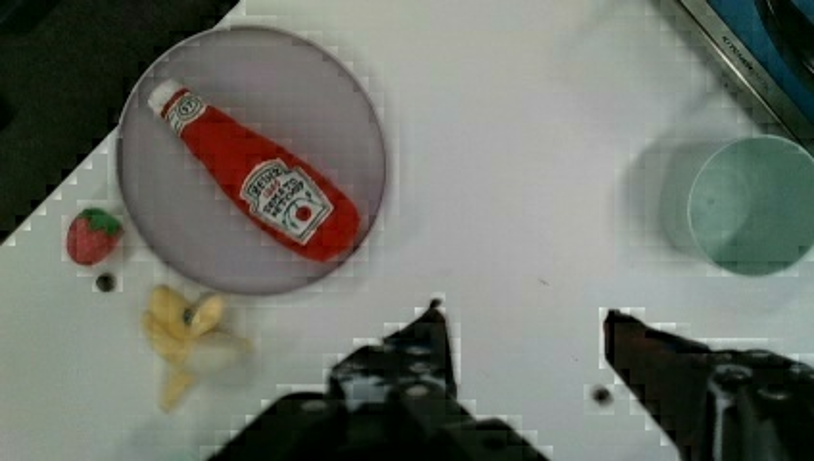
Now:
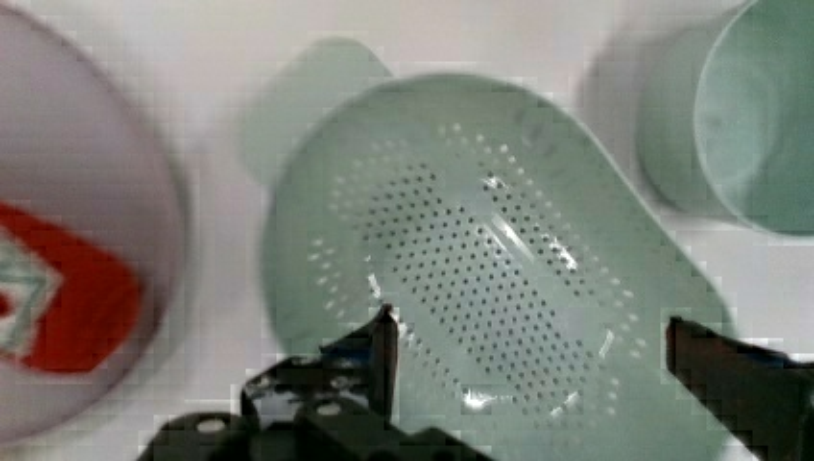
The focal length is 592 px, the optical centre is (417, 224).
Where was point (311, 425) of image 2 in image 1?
on the gripper
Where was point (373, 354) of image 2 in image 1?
on the gripper
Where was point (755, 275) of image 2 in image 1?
[464, 238]
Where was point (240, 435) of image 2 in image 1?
on the gripper
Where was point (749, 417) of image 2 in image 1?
on the gripper
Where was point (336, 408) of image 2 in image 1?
on the gripper
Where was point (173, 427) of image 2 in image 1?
on the gripper
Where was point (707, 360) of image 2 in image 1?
on the gripper
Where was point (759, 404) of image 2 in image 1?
on the gripper
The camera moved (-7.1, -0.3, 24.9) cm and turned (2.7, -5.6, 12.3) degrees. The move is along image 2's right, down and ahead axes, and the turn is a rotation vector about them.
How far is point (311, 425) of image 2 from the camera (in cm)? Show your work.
In image 1: it moves with the camera, so can't triangulate
Estimated depth ≈ 9.7 cm
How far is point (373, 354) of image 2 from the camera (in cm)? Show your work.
In image 1: it moves with the camera, so can't triangulate
Estimated depth ≈ 12.6 cm
